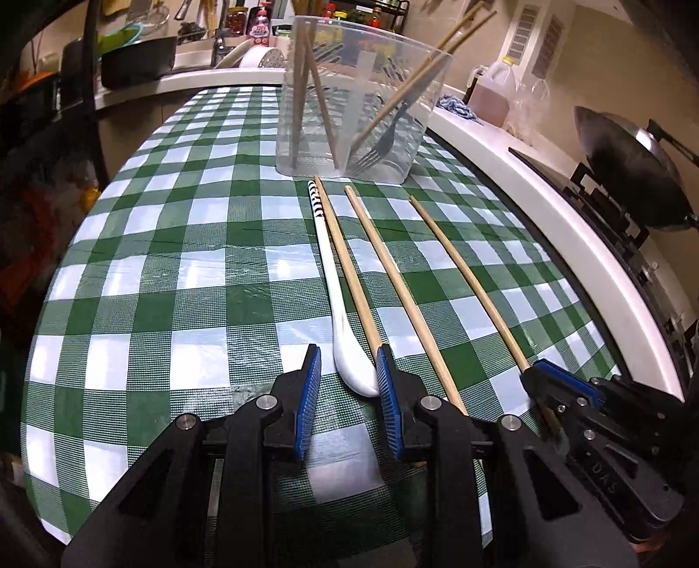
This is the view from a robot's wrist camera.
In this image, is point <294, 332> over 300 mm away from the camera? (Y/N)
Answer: N
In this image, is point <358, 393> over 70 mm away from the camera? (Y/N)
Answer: Y
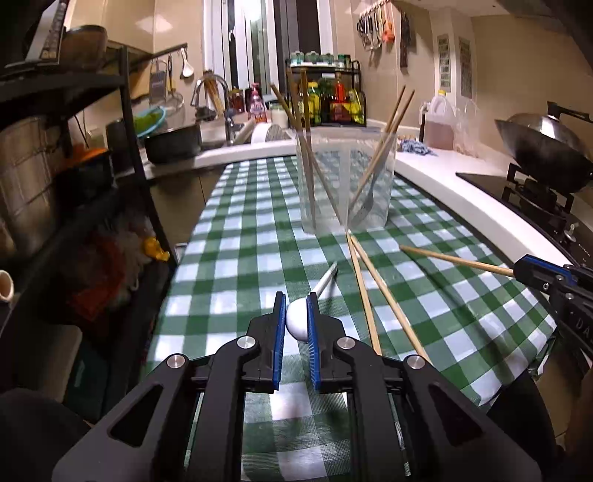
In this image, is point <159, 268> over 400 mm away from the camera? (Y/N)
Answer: Y
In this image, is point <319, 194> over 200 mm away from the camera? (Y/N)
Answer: Y
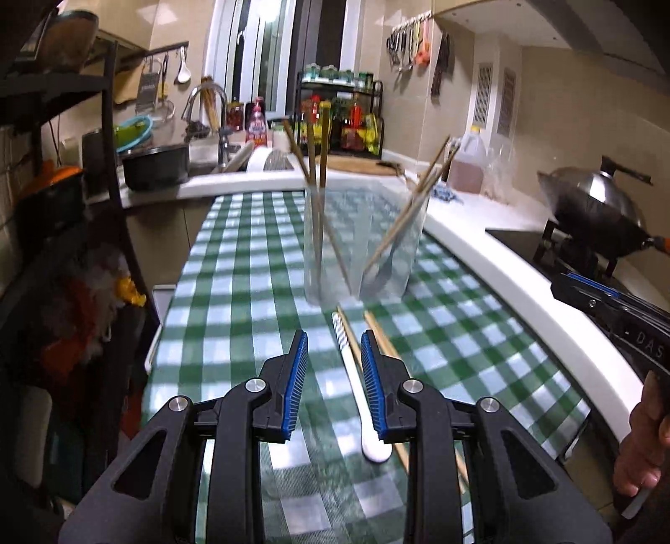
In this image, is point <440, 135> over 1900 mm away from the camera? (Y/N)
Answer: N
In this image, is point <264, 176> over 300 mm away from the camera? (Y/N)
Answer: Y
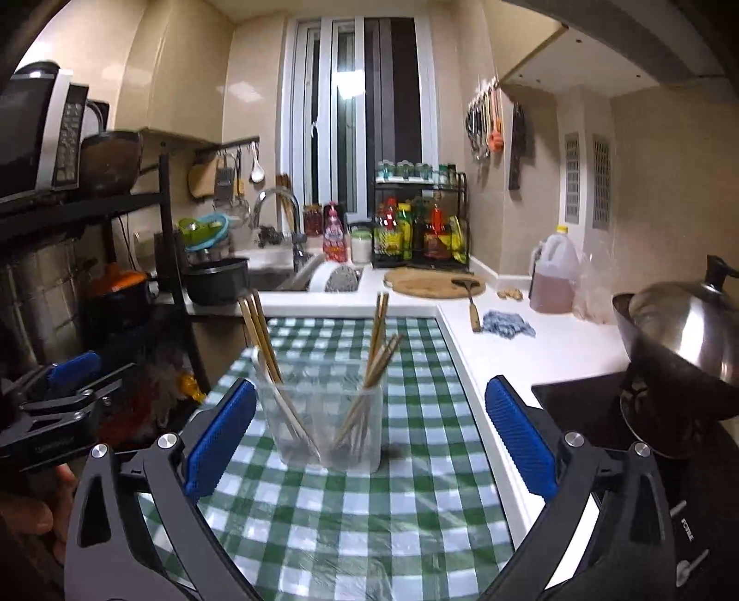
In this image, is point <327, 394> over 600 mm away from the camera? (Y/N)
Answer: N
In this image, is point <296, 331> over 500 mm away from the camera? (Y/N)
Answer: Y
